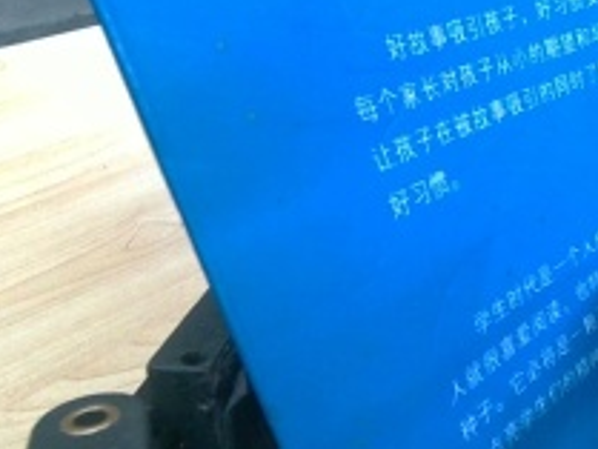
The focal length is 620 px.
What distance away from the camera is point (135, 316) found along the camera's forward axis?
306mm

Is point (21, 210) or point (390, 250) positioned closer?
point (390, 250)

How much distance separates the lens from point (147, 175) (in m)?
0.369

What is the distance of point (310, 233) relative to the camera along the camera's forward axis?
6.1 centimetres

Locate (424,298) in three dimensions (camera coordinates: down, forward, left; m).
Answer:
(0.008, 0.068, -0.014)

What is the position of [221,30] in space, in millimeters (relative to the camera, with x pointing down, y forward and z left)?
(-17, 58, 7)

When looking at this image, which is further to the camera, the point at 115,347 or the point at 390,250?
the point at 115,347

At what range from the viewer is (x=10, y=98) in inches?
15.86

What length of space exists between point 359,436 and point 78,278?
0.277 meters

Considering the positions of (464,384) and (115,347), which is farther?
(115,347)

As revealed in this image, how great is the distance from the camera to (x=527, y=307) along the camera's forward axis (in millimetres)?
75

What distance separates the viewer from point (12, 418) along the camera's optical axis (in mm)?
269

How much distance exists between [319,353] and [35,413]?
244 millimetres

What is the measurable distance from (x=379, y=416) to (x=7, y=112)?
382 mm

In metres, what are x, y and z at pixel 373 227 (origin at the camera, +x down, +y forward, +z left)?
(0.000, 0.064, -0.008)

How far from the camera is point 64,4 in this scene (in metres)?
1.559

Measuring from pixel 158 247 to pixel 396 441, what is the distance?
0.282 metres

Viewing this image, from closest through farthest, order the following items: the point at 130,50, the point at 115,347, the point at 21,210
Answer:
the point at 130,50
the point at 115,347
the point at 21,210

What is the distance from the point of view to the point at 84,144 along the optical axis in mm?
382

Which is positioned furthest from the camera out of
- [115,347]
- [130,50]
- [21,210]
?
[21,210]

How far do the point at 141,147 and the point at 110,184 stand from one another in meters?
0.034

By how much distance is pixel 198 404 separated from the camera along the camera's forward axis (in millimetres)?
69

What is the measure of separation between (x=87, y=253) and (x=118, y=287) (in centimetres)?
2.7
